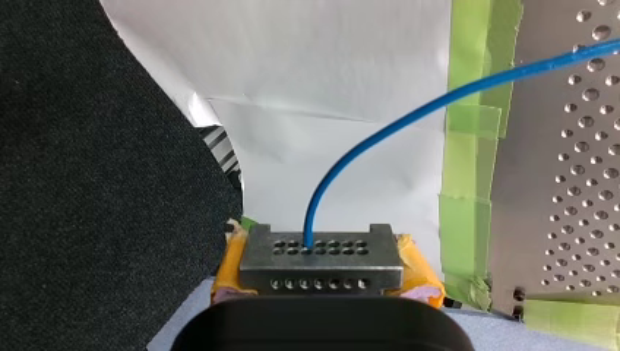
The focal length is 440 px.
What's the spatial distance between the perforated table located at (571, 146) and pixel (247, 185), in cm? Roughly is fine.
roughly 36 cm

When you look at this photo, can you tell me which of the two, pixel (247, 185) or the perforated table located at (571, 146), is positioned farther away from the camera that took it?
pixel (247, 185)

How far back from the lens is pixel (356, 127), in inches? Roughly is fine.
roughly 15 in

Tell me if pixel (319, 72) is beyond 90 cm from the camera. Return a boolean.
false

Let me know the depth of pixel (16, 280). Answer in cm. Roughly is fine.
roughly 38 cm

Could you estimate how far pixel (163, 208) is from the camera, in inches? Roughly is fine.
roughly 19 in

